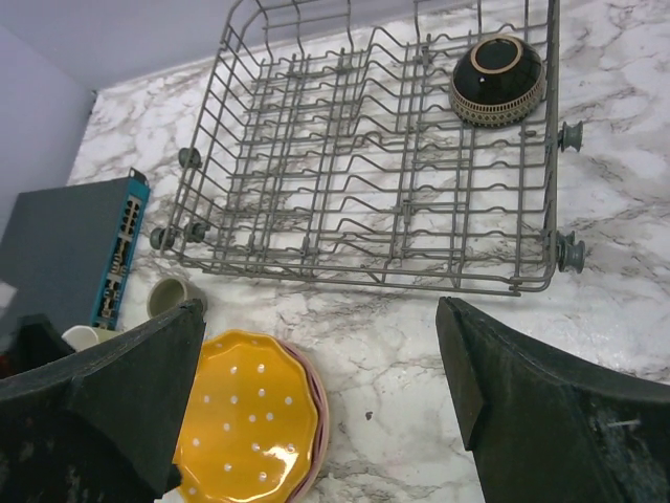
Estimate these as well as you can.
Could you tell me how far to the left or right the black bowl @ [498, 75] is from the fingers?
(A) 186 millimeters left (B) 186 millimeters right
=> (B)
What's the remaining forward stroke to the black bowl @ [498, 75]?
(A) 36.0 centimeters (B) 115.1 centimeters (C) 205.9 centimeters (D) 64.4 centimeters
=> (A)
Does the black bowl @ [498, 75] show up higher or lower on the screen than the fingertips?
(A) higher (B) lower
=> (A)
